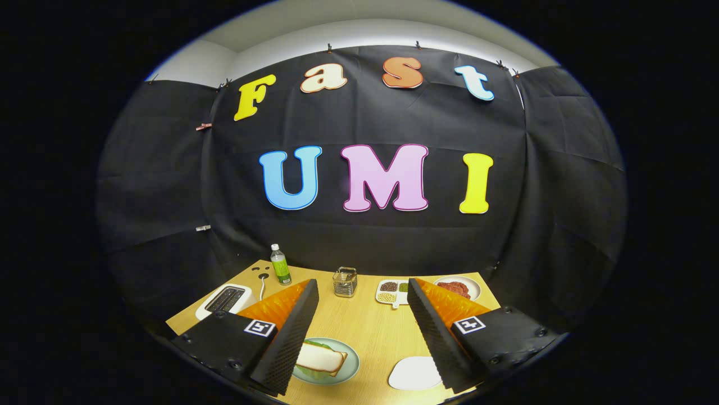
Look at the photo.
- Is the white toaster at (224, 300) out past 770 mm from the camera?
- No.
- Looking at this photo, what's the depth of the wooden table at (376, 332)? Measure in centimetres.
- Approximately 42.3 cm.
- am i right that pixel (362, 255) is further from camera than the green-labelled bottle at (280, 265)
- Yes.
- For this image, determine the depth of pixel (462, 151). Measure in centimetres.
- Approximately 65.5 cm.
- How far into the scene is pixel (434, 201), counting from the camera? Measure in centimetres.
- Approximately 71.3 cm.
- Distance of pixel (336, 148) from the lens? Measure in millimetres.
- Approximately 716 mm.
